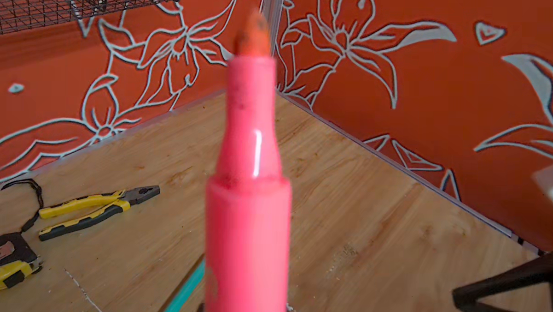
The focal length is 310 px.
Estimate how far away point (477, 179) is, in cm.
60.9
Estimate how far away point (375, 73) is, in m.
0.675
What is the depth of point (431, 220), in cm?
53.7
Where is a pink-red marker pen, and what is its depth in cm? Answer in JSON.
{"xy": [247, 189], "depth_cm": 5.5}
